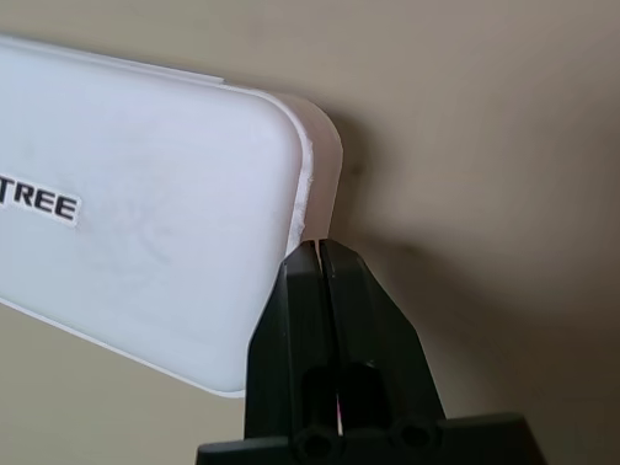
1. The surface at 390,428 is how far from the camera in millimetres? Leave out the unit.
71
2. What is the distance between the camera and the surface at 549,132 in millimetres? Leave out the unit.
142
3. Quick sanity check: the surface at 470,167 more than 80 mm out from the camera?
Yes.
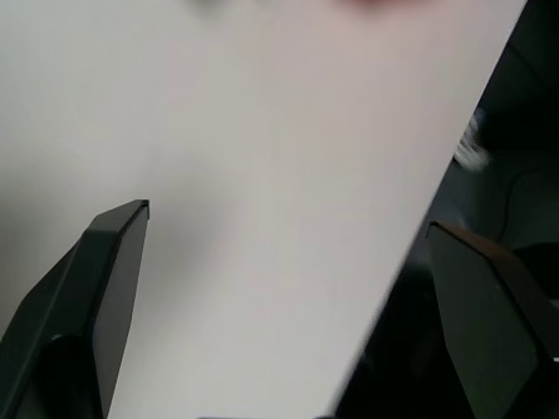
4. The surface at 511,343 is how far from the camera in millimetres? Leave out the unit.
89
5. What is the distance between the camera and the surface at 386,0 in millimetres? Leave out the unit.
296
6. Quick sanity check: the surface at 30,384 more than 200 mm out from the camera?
No.
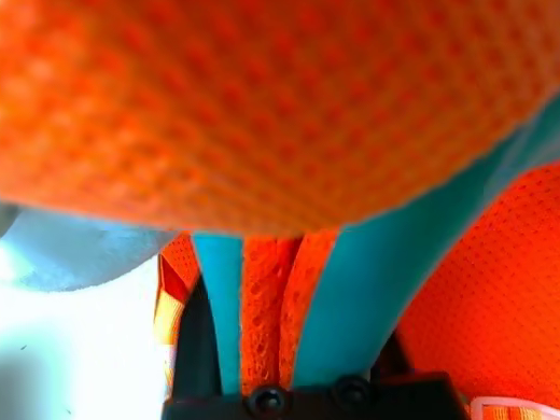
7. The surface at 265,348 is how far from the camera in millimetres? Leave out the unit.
72
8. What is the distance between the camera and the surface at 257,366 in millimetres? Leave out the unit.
73
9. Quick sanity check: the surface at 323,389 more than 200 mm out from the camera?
No.
